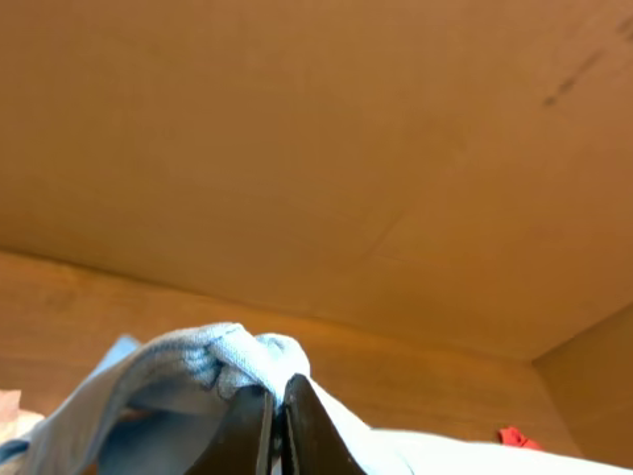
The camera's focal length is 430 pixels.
Looking through the camera, the spot at pixel 600,87 is about 55.6 centimeters away.
The camera sees the spot at pixel 195,251 at a depth of 67.0 centimeters.
Between the spot at pixel 307,433 and the spot at pixel 576,155, the more distant from the lens is the spot at pixel 576,155.
As far as I can tell, the spot at pixel 433,201 is 66.0 centimeters from the camera.
In the depth comparison of the spot at pixel 1,73 and the spot at pixel 524,360, the closer one is the spot at pixel 1,73.
The 3D distance between the spot at pixel 524,360 and the spot at pixel 1,73 comes to 121.3 centimeters.
The direct distance between the spot at pixel 307,433 and the spot at pixel 576,155 works out to 69.2 centimeters.
